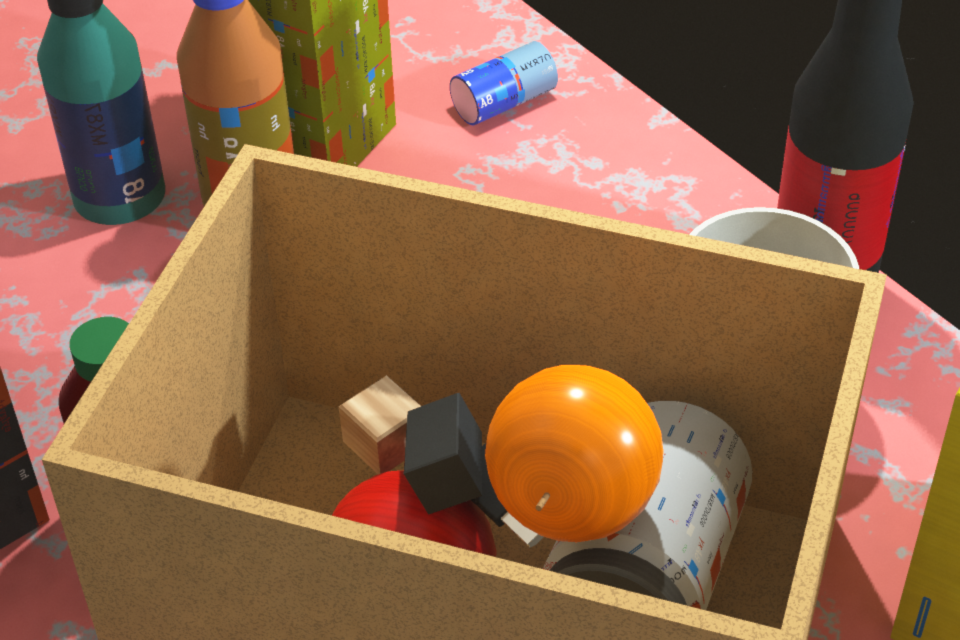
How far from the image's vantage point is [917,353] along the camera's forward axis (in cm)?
94.1

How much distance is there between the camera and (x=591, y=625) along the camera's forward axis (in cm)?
63.9

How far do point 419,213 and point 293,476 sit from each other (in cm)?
17.2

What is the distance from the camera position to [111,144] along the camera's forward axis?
38.68 inches

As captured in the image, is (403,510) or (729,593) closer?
(403,510)

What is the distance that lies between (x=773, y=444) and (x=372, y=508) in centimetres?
19.9

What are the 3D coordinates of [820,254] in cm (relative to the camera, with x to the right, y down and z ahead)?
(17.7, -3.4, 89.6)

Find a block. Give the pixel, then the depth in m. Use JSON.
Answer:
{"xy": [443, 453], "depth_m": 0.748}

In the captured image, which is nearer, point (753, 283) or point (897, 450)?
point (753, 283)

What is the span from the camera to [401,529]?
2.499 feet

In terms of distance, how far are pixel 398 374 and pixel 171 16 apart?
16.00 inches

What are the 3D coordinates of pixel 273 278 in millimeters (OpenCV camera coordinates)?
(-103, -21, 859)

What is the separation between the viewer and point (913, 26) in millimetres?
2476

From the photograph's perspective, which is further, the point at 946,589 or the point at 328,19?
the point at 328,19

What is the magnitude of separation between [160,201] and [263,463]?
0.723 feet

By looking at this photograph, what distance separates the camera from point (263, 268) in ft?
2.777

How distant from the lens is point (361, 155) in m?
1.056

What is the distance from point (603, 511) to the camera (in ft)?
2.252
